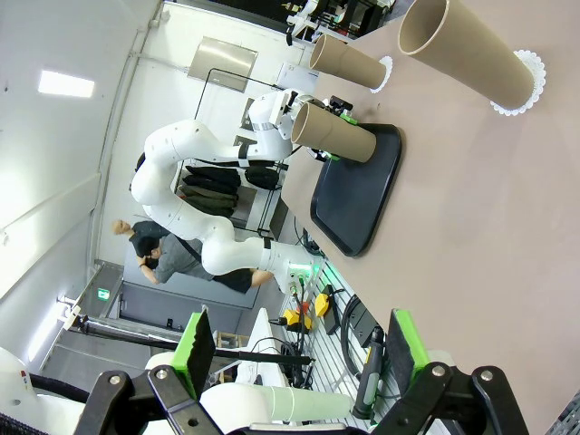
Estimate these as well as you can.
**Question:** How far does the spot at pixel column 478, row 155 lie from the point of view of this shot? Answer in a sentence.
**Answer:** The distance between the lens and the spot at pixel column 478, row 155 is 14 inches.

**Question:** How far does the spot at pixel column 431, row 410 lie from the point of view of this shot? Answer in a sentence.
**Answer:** The distance between the lens and the spot at pixel column 431, row 410 is 3 inches.

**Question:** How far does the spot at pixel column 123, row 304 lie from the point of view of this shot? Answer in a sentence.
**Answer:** The distance between the lens and the spot at pixel column 123, row 304 is 181 inches.

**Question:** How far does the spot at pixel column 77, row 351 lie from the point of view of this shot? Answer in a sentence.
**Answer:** The distance between the lens and the spot at pixel column 77, row 351 is 105 inches.

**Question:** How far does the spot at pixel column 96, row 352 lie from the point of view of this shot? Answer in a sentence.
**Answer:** The distance between the lens and the spot at pixel column 96, row 352 is 110 inches.

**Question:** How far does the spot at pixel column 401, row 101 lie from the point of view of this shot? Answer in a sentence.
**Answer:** The distance between the lens and the spot at pixel column 401, row 101 is 23 inches.

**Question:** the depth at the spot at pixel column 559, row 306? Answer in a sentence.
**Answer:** From the viewpoint of this photo, the spot at pixel column 559, row 306 is 9 inches away.

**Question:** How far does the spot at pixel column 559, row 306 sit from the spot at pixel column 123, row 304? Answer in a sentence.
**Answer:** Taking depth into account, the spot at pixel column 123, row 304 and the spot at pixel column 559, row 306 are 210 inches apart.

